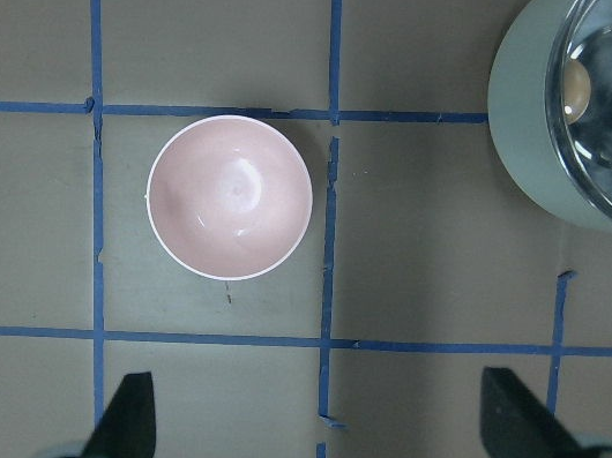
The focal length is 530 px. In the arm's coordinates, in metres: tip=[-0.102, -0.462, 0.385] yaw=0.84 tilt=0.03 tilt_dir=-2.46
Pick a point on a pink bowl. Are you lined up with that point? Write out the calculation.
Pink bowl: at (229, 192)
Where the gripper would land: (297, 219)
Offset right in the image ≈ -0.069 m
Offset up in the image ≈ 0.021 m
Image right, in the arm's axes = (cos(yaw), sin(yaw)) = (cos(0.84), sin(0.84)) = (0.667, 0.745)
Image up, in the arm's axes = (-sin(yaw), cos(yaw)) = (-0.745, 0.667)
Move = offset right × image right + offset up × image up = -0.069 × (0.667, 0.745) + 0.021 × (-0.745, 0.667) = (-0.062, -0.037) m
Goal = tip + move = (-0.102, -0.462) + (-0.062, -0.037) = (-0.164, -0.499) m
Distance to move = √((-0.062)² + (-0.037)²) = 0.072 m
Lined up (within 0.02 m)? 0.072 ≥ 0.02, so no
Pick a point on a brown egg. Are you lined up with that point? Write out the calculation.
Brown egg: at (577, 88)
Where the gripper would land: (297, 219)
Offset right in the image ≈ 0.248 m
Offset up in the image ≈ 0.115 m
Image right, in the arm's axes = (cos(yaw), sin(yaw)) = (cos(0.84), sin(0.84)) = (0.667, 0.745)
Image up, in the arm's axes = (-sin(yaw), cos(yaw)) = (-0.745, 0.667)
Move = offset right × image right + offset up × image up = 0.248 × (0.667, 0.745) + 0.115 × (-0.745, 0.667) = (0.080, 0.261) m
Goal = tip + move = (-0.102, -0.462) + (0.080, 0.261) = (-0.022, -0.201) m
Distance to move = √(0.080² + 0.261²) = 0.273 m
Lined up (within 0.02 m)? 0.273 ≥ 0.02, so no
